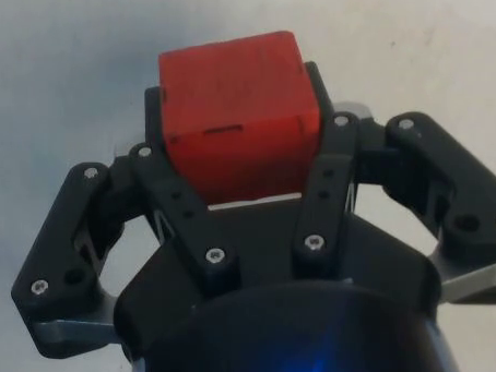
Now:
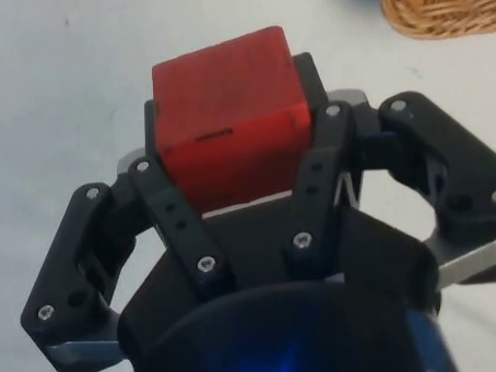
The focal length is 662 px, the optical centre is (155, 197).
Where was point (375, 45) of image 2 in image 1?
out of view
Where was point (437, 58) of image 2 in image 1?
out of view
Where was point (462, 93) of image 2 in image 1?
out of view
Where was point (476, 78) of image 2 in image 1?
out of view
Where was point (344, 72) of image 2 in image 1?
out of view
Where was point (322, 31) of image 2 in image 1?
out of view
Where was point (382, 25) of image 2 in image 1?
out of view
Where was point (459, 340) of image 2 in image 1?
out of view
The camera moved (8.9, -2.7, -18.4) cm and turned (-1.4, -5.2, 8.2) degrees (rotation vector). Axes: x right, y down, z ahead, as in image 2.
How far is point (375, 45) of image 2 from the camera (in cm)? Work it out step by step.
In image 1: out of view, so can't triangulate
Depth ≈ 48.1 cm
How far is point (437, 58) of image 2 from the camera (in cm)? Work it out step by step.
In image 1: out of view, so can't triangulate
Depth ≈ 49.1 cm
